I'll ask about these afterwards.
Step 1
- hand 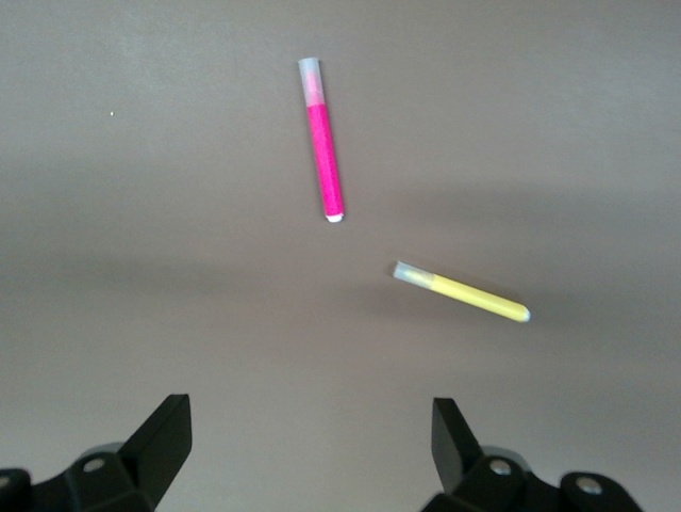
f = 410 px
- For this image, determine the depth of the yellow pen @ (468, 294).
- Around 38.2 cm
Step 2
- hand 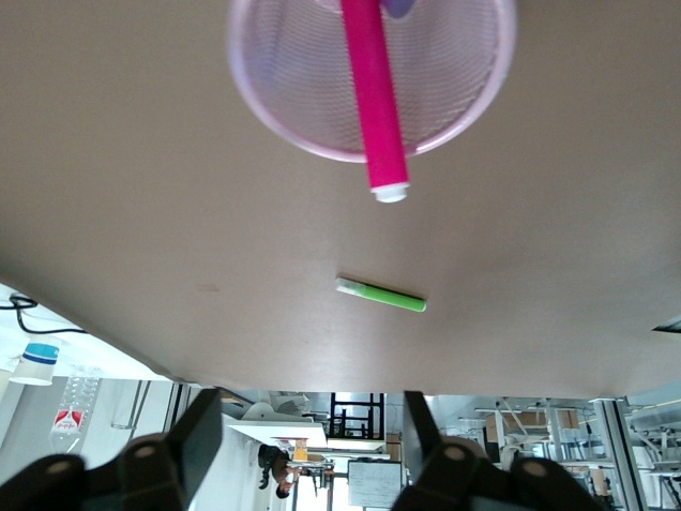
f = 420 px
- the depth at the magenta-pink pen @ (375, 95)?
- Around 14.9 cm
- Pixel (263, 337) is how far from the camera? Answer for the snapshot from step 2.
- Around 70.8 cm
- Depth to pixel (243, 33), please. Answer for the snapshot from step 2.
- Around 13.1 cm
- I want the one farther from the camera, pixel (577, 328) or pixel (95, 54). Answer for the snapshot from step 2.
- Pixel (577, 328)
